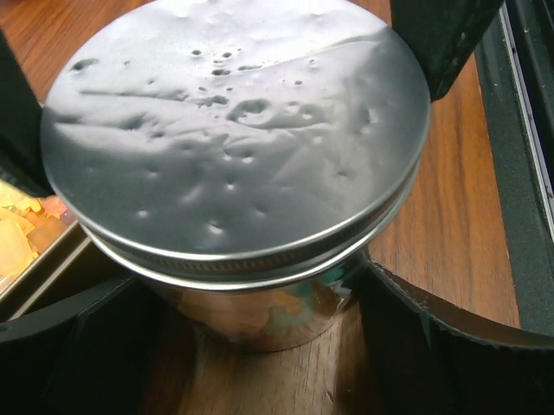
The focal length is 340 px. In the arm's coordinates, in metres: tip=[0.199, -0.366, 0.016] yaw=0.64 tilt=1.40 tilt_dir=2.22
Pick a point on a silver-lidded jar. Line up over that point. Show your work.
Silver-lidded jar: pixel (231, 143)
Spot straight below the gripper: (264, 265)
Offset right in the image: about 0.005 m (as if seen from straight overhead; perspective puts the point's pixel left of the landing spot)
Offset up in the image: about -0.011 m (as if seen from straight overhead; perspective puts the point's pixel above the landing spot)
Image right, in the arm's axes = (cos(yaw), sin(yaw)) = (cos(0.64), sin(0.64)) = (0.802, 0.597)
Image up, in the arm's axes = (-sin(yaw), cos(yaw)) = (-0.597, 0.802)
Move = offset right * image right + offset up * image up = 0.005 * (0.802, 0.597) + (-0.011) * (-0.597, 0.802) = (0.011, -0.006) m
Goal = tip + move = (0.199, -0.366) + (0.011, -0.006) = (0.210, -0.372) m
Distance to move = sqrt(0.011^2 + (-0.006)^2) = 0.013 m
Lined up before moving (within 0.02 m)? 0.013 < 0.02, so yes
